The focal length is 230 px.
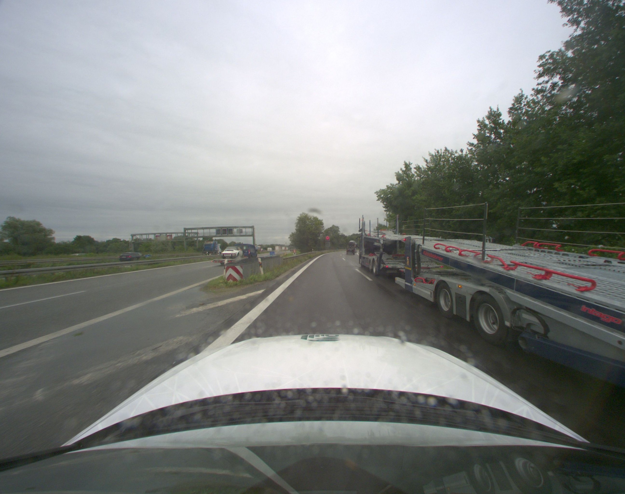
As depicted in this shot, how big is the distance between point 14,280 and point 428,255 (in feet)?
58.3

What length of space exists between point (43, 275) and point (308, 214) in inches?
1593

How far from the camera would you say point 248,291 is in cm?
824

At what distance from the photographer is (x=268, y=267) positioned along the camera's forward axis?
40.7 feet

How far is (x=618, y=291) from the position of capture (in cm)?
209

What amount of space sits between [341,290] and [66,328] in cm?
714

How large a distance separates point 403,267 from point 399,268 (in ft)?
0.64

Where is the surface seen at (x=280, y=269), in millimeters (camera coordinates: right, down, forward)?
(-2064, 1324, 13077)

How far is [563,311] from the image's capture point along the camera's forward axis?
254 cm

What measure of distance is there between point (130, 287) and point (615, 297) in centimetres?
1300

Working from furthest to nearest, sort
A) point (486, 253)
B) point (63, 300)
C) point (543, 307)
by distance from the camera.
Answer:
point (63, 300) > point (486, 253) > point (543, 307)

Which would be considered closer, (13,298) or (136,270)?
(13,298)

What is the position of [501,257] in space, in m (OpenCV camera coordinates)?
(3.40, 0.21, 4.30)

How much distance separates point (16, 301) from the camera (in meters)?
7.60

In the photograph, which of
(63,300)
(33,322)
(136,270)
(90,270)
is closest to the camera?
(33,322)

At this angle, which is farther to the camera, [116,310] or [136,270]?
[136,270]

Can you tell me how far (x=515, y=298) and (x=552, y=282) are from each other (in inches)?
22.6

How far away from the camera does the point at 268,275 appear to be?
11106 mm

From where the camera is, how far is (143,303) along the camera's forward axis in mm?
6931

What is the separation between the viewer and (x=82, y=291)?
926 centimetres

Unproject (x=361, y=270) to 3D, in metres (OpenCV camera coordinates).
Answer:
(3.05, 1.70, 16.04)

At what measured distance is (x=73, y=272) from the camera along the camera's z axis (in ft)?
45.2

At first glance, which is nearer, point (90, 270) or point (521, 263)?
point (521, 263)
